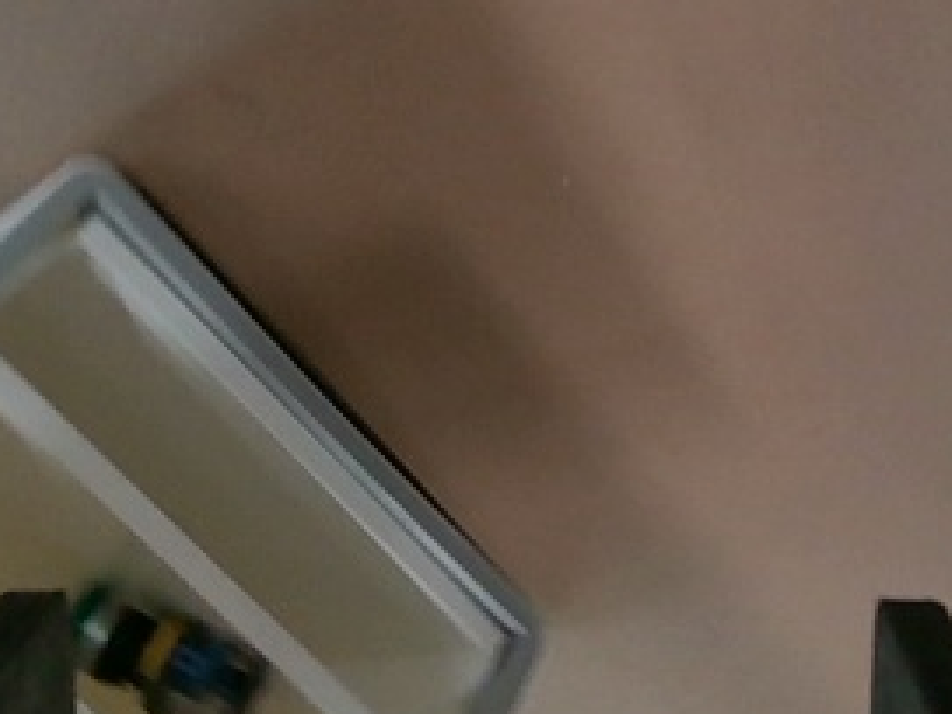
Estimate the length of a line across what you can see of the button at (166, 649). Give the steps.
True size ≈ 3.3 cm
Endpoints: (140, 701), (183, 617)
Apparent size = sqrt((183 - 140)^2 + (701 - 617)^2) = 94 px
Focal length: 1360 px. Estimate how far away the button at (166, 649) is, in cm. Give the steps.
Depth = focal length * true size / apparent size = 1360 * 3.3 / 94 = 47.7 cm
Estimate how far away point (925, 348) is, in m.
0.40
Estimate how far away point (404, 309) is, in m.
0.49
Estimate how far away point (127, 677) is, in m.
0.51
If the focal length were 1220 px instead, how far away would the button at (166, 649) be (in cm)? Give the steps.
Depth = focal length * true size / apparent size = 1220 * 3.3 / 94 = 42.8 cm
